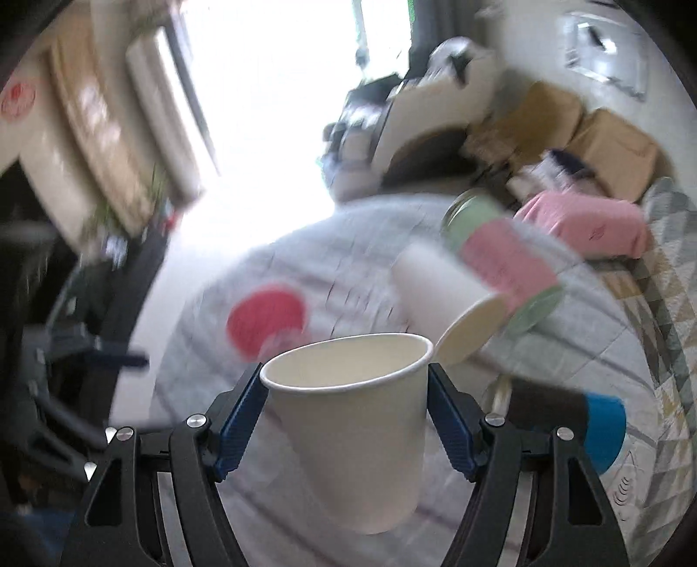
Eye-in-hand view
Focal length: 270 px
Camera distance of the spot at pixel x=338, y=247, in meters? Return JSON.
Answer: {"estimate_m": 0.298}
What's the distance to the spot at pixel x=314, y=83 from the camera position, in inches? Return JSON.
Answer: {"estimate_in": 73.1}
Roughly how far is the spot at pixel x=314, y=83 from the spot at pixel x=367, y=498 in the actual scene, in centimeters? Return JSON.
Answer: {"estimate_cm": 271.8}
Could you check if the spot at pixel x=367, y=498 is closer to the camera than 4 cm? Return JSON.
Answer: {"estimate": false}
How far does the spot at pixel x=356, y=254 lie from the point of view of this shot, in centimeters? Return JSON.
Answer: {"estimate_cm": 28.7}
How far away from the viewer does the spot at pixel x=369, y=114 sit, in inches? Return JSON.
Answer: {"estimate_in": 55.0}
